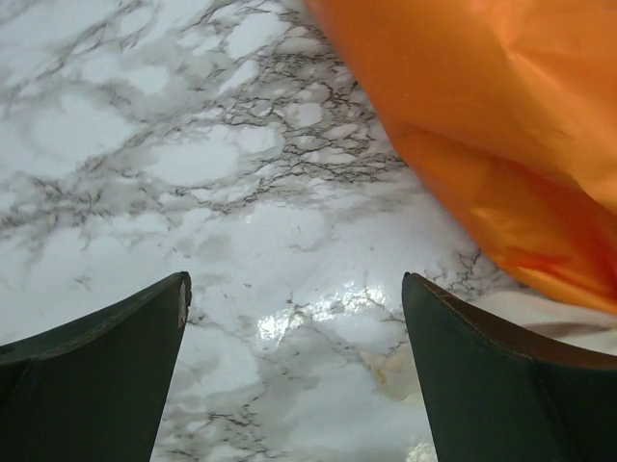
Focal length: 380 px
How far does the spot at pixel (524, 207) lie from the point of view of this shot? Use centimeters. Tell me briefly.
It's roughly 19.3 centimetres from the lens.
The spot at pixel (597, 216) and the spot at pixel (224, 428): how much farther off is the second one? Use centimeters. Tell me briefly.
My estimate is 8.6 centimetres.
Which is nearest the camera out of the spot at pixel (510, 219) and the spot at pixel (17, 159)? Tell me briefly.
The nearer one is the spot at pixel (510, 219).
How far do you reckon the spot at pixel (513, 382) is from the spot at pixel (12, 295)? Use centimeters. Tell me briefly.
They're about 36.7 centimetres apart.
How far away does the spot at pixel (513, 382) sit from the point where this was shot? Use centimeters. Tell me briefly.
7.0 centimetres or so.
What's the as-the-crow-flies distance from the spot at pixel (597, 216) to the spot at pixel (510, 219)? Use centimeters. Tell me briefly.
4.2 centimetres or so.
Find the real distance, not the image one, between the spot at pixel (224, 428) and the spot at pixel (17, 159). Use centimeters. Tell me briefly.
Approximately 30.3 centimetres.
